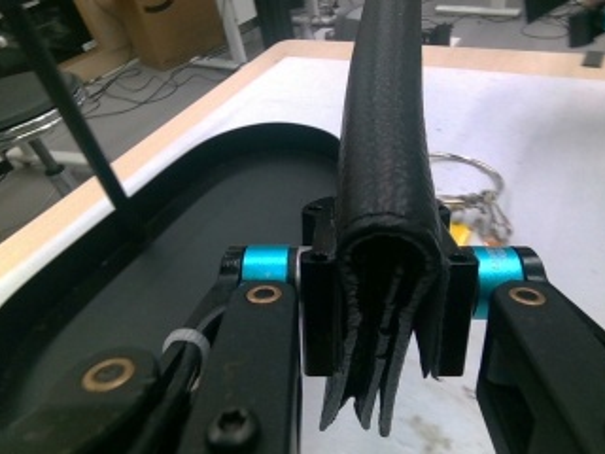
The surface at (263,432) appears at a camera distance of 0.049m.
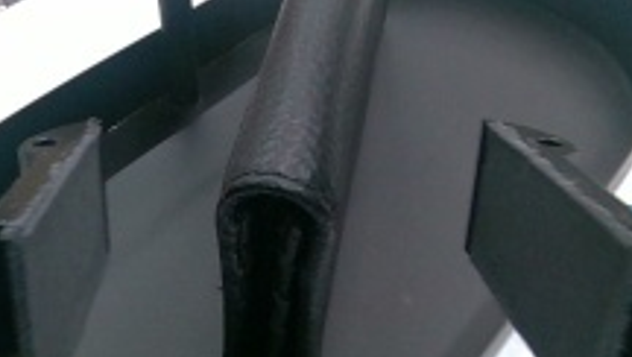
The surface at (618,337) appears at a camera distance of 0.079m.
